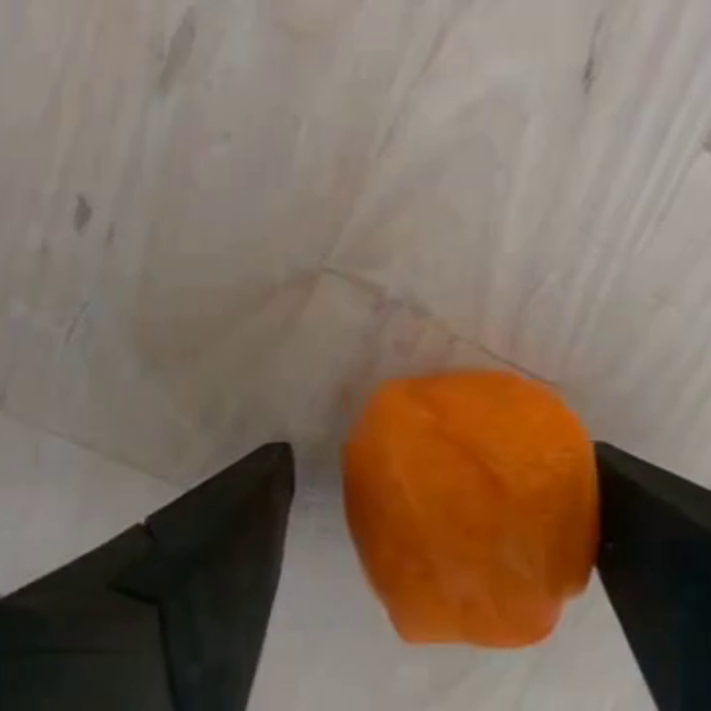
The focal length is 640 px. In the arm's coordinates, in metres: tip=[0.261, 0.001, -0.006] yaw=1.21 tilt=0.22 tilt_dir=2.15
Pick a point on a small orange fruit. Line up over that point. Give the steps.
Small orange fruit: pixel (469, 502)
Going straight down, the gripper lands at: (429, 468)
Error right in the picture ≈ 0.001 m
Error up in the picture ≈ 0.004 m
Picture right, in the arm's axes = (cos(yaw), sin(yaw)) = (cos(1.21), sin(1.21)) = (0.353, 0.936)
Picture up, in the arm's axes = (-sin(yaw), cos(yaw)) = (-0.936, 0.353)
Move = error right × picture right + error up × picture up = 0.001 × (0.353, 0.936) + 0.004 × (-0.936, 0.353) = (-0.003, 0.002) m
Target = tip + move = (0.261, 0.001) + (-0.003, 0.002) = (0.258, 0.003) m
Distance to move = √((-0.003)² + 0.002²) = 0.004 m
Lined up before moving (within 0.02 m)? 0.004 < 0.02, so yes
